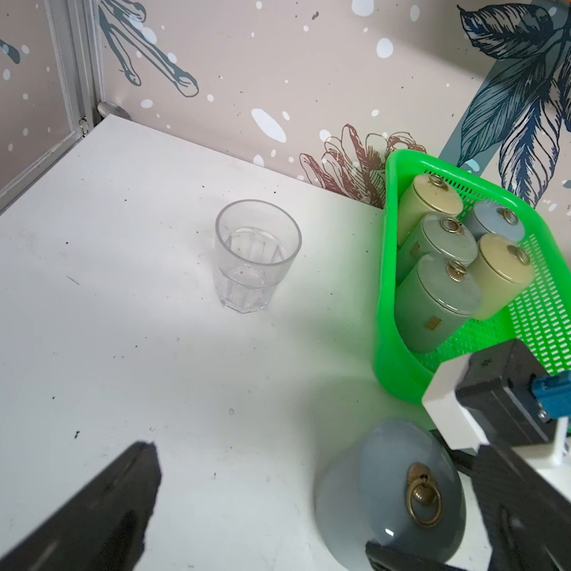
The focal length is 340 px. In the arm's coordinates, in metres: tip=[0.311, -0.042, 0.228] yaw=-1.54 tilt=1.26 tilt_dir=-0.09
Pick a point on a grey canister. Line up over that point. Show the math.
Grey canister: pixel (390, 498)
Spot straight below the gripper: (220, 551)
Error right in the image ≈ 0.090 m
Error up in the image ≈ 0.018 m
Image right, in the arm's axes = (cos(yaw), sin(yaw)) = (cos(-1.54), sin(-1.54)) = (0.031, -1.000)
Image up, in the arm's axes = (-sin(yaw), cos(yaw)) = (1.000, 0.031)
Move = error right · image right + error up · image up = 0.090 · (0.031, -1.000) + 0.018 · (1.000, 0.031) = (0.021, -0.089) m
Goal = tip + move = (0.311, -0.042) + (0.021, -0.089) = (0.332, -0.131) m
Distance to move = √(0.021² + (-0.089)²) = 0.091 m
Already lined up (within 0.02 m)? 0.091 ≥ 0.02, so no
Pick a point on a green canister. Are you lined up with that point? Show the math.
Green canister: pixel (437, 296)
Spot straight below the gripper: (220, 551)
Error right in the image ≈ 0.171 m
Error up in the image ≈ 0.188 m
Image right, in the arm's axes = (cos(yaw), sin(yaw)) = (cos(-1.54), sin(-1.54)) = (0.031, -1.000)
Image up, in the arm's axes = (-sin(yaw), cos(yaw)) = (1.000, 0.031)
Move = error right · image right + error up · image up = 0.171 · (0.031, -1.000) + 0.188 · (1.000, 0.031) = (0.193, -0.165) m
Goal = tip + move = (0.311, -0.042) + (0.193, -0.165) = (0.504, -0.207) m
Distance to move = √(0.193² + (-0.165)²) = 0.254 m
Lined up (within 0.02 m)? 0.254 ≥ 0.02, so no
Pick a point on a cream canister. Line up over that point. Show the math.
Cream canister: pixel (501, 271)
Spot straight below the gripper: (220, 551)
Error right in the image ≈ 0.280 m
Error up in the image ≈ 0.252 m
Image right, in the arm's axes = (cos(yaw), sin(yaw)) = (cos(-1.54), sin(-1.54)) = (0.031, -1.000)
Image up, in the arm's axes = (-sin(yaw), cos(yaw)) = (1.000, 0.031)
Move = error right · image right + error up · image up = 0.280 · (0.031, -1.000) + 0.252 · (1.000, 0.031) = (0.261, -0.272) m
Goal = tip + move = (0.311, -0.042) + (0.261, -0.272) = (0.572, -0.314) m
Distance to move = √(0.261² + (-0.272)²) = 0.377 m
Already lined up (within 0.02 m)? 0.377 ≥ 0.02, so no
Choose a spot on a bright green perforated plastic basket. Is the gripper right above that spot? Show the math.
Bright green perforated plastic basket: pixel (548, 315)
Spot straight below the gripper: (220, 551)
Error right in the image ≈ 0.361 m
Error up in the image ≈ 0.224 m
Image right, in the arm's axes = (cos(yaw), sin(yaw)) = (cos(-1.54), sin(-1.54)) = (0.031, -1.000)
Image up, in the arm's axes = (-sin(yaw), cos(yaw)) = (1.000, 0.031)
Move = error right · image right + error up · image up = 0.361 · (0.031, -1.000) + 0.224 · (1.000, 0.031) = (0.235, -0.354) m
Goal = tip + move = (0.311, -0.042) + (0.235, -0.354) = (0.546, -0.396) m
Distance to move = √(0.235² + (-0.354)²) = 0.425 m
Lined up (within 0.02 m)? 0.425 ≥ 0.02, so no
